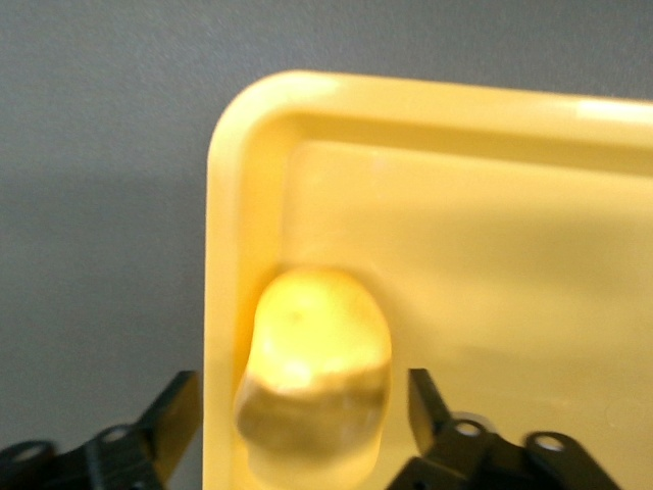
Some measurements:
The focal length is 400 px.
<question>Let me know whether pixel <325, 238> is farther from the camera than 300 mm.</question>
<answer>no</answer>
<question>What's the distance to pixel <584, 439> from the camera position, in millimetres? No need to be exact.</question>
<answer>191 mm</answer>
<question>Relative to the camera, is pixel <251, 143> farther off than pixel <166, 109>?</question>
<answer>no</answer>
<question>Which one is deeper in the image, pixel <455, 411> or pixel <574, 190>?</question>
<answer>pixel <455, 411></answer>
<question>Camera-to-pixel <190, 66> range, in millimetres? No need to be exact.</question>
<answer>177 mm</answer>
<question>What's the spatial distance between pixel <574, 190> and pixel <455, 411>, in millimetres? No need to be exact.</question>
<answer>118 mm</answer>
<question>Straight-line distance, pixel <325, 238> to pixel <166, 109>, in millimetres? No need to be exact.</question>
<answer>95 mm</answer>
